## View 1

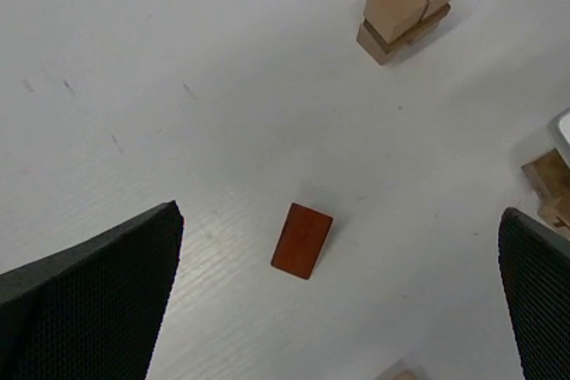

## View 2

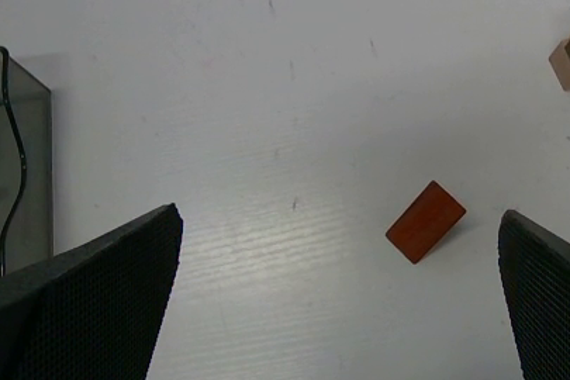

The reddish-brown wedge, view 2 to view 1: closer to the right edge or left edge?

Left edge

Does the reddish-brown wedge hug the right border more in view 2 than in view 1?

Yes

